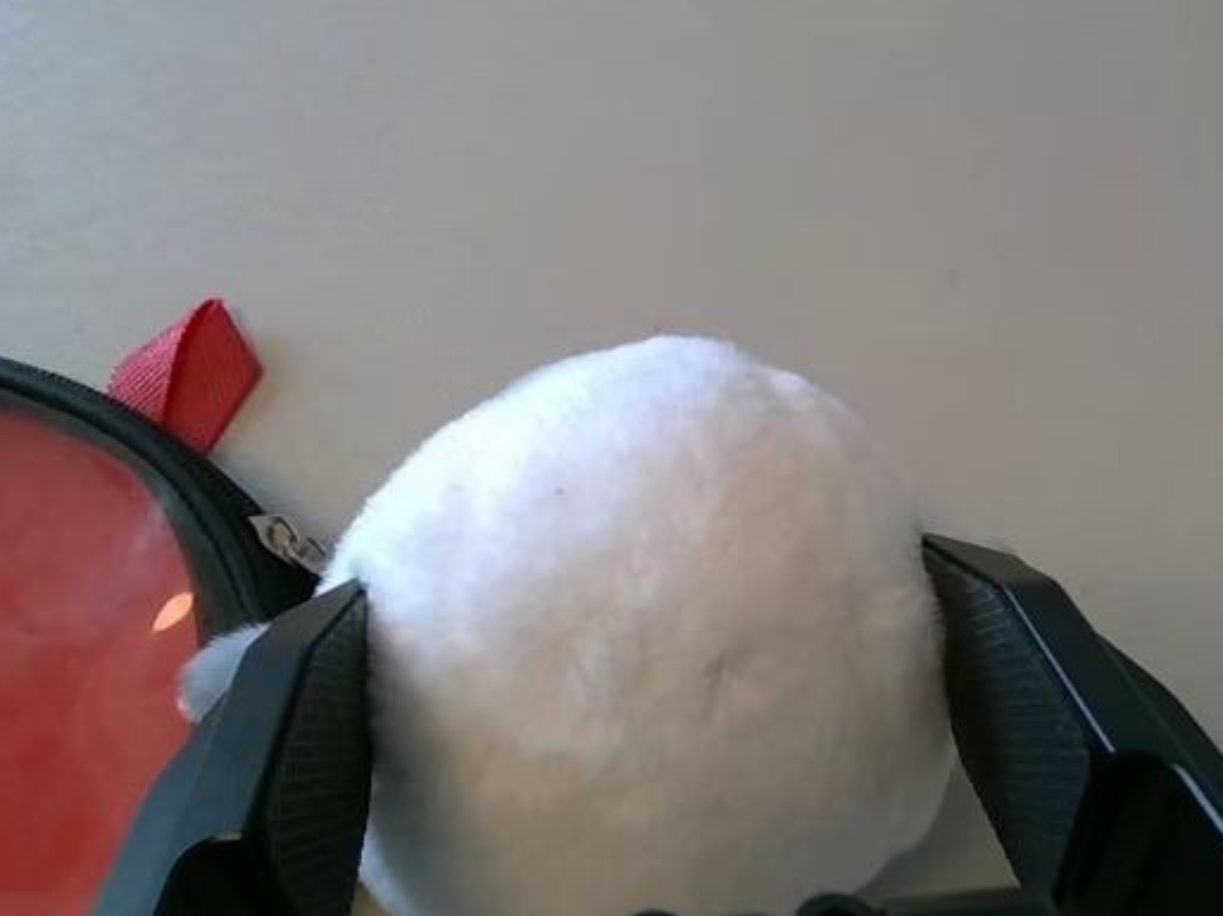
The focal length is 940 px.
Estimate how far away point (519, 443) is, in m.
0.129
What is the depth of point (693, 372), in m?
0.131
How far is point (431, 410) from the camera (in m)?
0.196
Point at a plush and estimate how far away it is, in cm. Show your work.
Position in the image: (648, 657)
Edge pixels: (374, 672), (933, 598)
Size in the image = √((933 - 374)² + (672 - 598)²) = 564 px
Real size ≈ 7.5 cm
Distance = focal length · real size / size in the image = 940 · 7.5 / 564 = 12.5 cm
